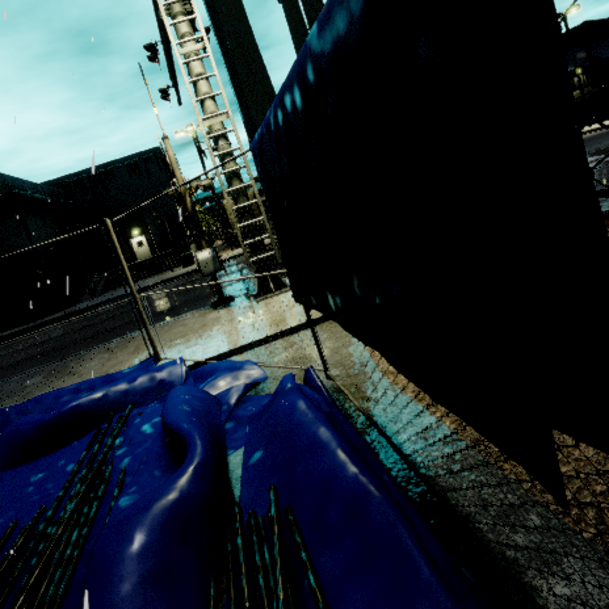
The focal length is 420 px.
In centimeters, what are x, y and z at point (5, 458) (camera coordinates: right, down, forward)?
(-436, 224, 593)

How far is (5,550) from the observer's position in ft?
13.5

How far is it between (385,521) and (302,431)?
121cm

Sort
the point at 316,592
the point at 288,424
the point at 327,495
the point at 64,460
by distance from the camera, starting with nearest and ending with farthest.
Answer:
the point at 316,592, the point at 327,495, the point at 288,424, the point at 64,460

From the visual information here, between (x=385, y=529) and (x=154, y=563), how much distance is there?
1.53 metres

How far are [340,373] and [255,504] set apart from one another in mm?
2430

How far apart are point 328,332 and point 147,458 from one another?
380 centimetres

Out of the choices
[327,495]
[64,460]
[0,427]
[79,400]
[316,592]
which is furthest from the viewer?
[0,427]

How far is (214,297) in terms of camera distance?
51.8 feet

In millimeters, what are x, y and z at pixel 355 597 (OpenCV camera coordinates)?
(267, 1678, 2657)

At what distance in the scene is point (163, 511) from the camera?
3.15 metres

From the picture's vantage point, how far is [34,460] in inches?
234

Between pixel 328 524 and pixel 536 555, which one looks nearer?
pixel 536 555

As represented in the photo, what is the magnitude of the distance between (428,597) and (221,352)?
19.4ft

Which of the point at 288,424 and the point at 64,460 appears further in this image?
the point at 64,460

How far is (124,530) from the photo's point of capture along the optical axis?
3.03 m

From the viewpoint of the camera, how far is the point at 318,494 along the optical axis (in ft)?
11.1

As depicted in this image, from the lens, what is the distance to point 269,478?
12.8ft

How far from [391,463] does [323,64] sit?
126 inches

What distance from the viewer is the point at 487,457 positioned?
3557 millimetres

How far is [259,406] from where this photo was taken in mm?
5516

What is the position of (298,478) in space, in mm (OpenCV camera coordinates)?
(-77, 1416, 3639)

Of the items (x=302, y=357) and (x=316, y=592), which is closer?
(x=316, y=592)
